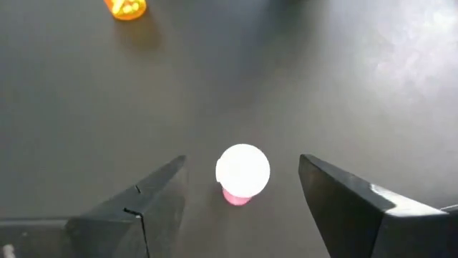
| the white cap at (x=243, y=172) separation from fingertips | 1.0cm. |
